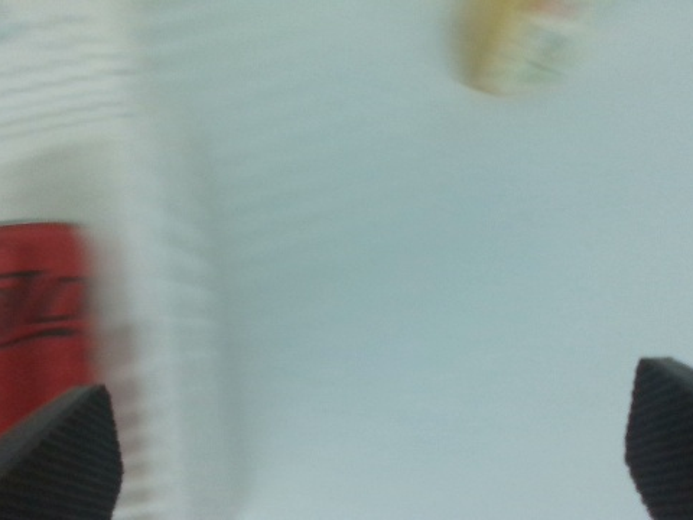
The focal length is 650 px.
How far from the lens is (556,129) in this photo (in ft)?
1.30

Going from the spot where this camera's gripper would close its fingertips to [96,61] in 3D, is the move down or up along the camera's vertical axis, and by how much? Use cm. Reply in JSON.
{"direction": "up", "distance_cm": 13.0}

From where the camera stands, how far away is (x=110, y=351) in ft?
1.19

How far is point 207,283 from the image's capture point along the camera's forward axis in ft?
1.27

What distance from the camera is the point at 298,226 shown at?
1.313ft

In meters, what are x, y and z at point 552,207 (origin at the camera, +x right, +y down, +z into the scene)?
(0.123, -0.032, 0.391)

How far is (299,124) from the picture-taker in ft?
1.34

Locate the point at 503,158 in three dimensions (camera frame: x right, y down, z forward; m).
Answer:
(0.095, -0.062, 0.396)

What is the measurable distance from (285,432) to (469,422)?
0.11 m

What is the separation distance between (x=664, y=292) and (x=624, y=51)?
14.7 cm

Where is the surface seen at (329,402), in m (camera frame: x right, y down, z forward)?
(-0.010, 0.085, 0.390)

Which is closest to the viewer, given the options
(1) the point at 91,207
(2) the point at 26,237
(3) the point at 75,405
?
(3) the point at 75,405

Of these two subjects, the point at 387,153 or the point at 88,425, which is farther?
the point at 387,153

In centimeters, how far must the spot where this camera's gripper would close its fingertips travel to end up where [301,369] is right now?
27.8

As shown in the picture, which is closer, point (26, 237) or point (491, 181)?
point (26, 237)

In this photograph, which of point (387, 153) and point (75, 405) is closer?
point (75, 405)

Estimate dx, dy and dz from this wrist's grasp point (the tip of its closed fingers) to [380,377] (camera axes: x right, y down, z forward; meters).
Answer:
(0.016, 0.041, 0.271)

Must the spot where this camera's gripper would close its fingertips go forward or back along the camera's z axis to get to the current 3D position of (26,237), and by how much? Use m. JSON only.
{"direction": "forward", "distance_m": 0.206}

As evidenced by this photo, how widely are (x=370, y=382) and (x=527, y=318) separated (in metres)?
0.10

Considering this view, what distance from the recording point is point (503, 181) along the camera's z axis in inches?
15.55

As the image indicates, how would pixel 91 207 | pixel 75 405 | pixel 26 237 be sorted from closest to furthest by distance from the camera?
1. pixel 75 405
2. pixel 26 237
3. pixel 91 207

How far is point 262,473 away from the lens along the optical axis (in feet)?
1.25

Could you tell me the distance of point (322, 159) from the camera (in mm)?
406

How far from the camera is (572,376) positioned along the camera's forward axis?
38.1 cm

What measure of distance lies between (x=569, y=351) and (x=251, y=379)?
18.7cm

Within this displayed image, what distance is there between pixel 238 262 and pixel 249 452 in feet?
0.37

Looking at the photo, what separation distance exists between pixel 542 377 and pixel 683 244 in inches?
4.46
